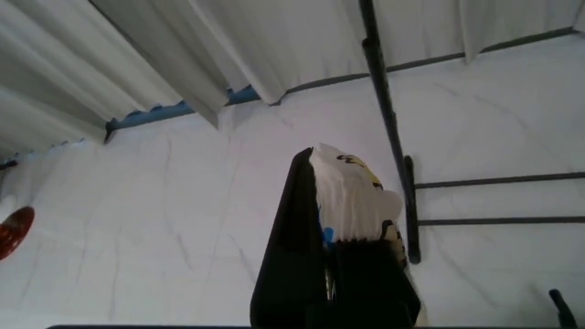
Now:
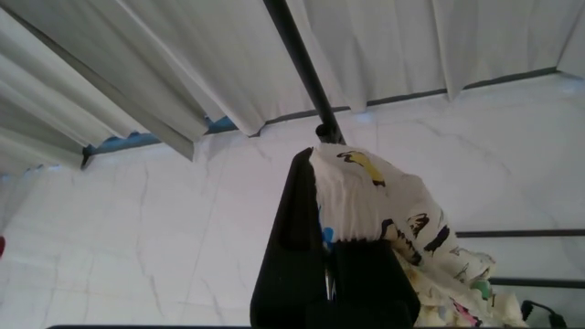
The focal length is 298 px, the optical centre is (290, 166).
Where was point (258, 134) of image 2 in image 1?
[278, 103]
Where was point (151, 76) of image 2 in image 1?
[179, 43]
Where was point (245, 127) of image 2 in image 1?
[267, 95]
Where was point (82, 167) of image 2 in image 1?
[105, 142]
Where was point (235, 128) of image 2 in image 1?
[256, 98]
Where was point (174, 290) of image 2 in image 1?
[201, 246]
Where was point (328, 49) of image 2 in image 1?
[351, 13]
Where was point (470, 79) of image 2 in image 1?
[488, 41]
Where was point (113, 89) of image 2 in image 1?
[144, 55]
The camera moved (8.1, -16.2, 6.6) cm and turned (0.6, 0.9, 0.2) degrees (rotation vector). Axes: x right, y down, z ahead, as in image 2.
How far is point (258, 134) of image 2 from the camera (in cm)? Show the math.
Match in image 1: (278, 103)
Lens distortion: small
Corrected for the turn = (278, 103) rotated by (-0.6, -0.9, -0.2) degrees = (273, 106)
Disparity in y = 106 - 134 = -28 px
Pixels from centre = 106 - 166 = -60 px
Depth = (focal length * move down - pixels from centre * move ahead) / disparity = (298 * (-16.2) - (-60) * 6.6) / (-28) = (-4827.6 - (-396)) / (-28) = -4431.6 / (-28) = 158.3 cm
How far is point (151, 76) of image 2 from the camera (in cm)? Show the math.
Match in image 1: (179, 43)
Lens distortion: small
Corrected for the turn = (179, 43) rotated by (-0.6, -0.9, -0.2) degrees = (174, 46)
Disparity in y = 46 - 76 = -30 px
Pixels from centre = 46 - 166 = -120 px
Depth = (focal length * move down - pixels from centre * move ahead) / disparity = (298 * (-16.2) - (-120) * 6.6) / (-30) = (-4827.6 - (-792)) / (-30) = -4035.6 / (-30) = 134.5 cm
